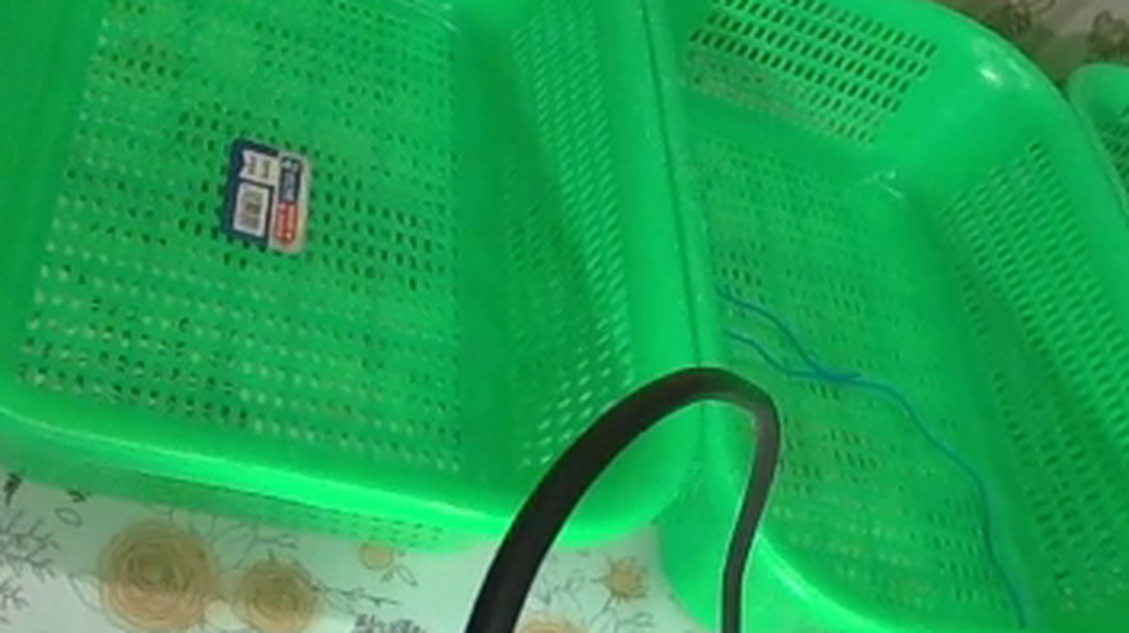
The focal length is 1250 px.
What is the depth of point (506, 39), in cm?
61.9
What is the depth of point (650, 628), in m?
0.481
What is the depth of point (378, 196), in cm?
55.2
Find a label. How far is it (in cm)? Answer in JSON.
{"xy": [267, 193], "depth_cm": 52.3}
